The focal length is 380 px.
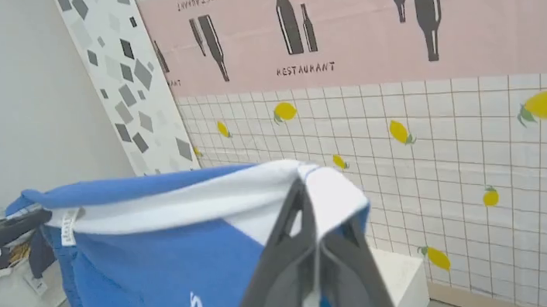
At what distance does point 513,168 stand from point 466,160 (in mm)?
86

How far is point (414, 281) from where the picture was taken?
0.912 metres

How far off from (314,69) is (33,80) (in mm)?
1497

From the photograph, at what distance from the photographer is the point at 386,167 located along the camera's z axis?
0.890m

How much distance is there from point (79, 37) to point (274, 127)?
959 millimetres

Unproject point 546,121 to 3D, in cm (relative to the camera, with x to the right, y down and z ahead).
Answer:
(47.0, -5.6, 62.2)

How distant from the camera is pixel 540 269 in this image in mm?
750

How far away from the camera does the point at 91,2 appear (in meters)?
1.371

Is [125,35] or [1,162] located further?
[1,162]

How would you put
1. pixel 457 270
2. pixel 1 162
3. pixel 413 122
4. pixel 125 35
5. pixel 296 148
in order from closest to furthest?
1. pixel 413 122
2. pixel 457 270
3. pixel 296 148
4. pixel 125 35
5. pixel 1 162

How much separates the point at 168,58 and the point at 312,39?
55.9cm

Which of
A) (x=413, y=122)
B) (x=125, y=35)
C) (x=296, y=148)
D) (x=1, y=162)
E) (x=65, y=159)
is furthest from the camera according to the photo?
(x=65, y=159)

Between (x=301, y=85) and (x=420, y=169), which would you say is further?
(x=301, y=85)

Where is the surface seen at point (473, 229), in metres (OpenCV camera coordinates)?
(0.438, 0.167, 0.812)

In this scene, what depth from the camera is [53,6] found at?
1784mm

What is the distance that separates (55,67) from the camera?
185.1 centimetres

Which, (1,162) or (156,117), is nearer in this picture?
(156,117)

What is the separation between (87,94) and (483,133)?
1853 mm

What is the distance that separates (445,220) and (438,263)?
0.139 m

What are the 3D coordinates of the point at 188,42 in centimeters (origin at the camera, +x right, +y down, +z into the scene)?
(-24.3, -32.0, 112.8)

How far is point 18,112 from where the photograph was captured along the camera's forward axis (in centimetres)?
179.0

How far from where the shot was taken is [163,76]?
1287 mm

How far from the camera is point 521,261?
0.770 meters
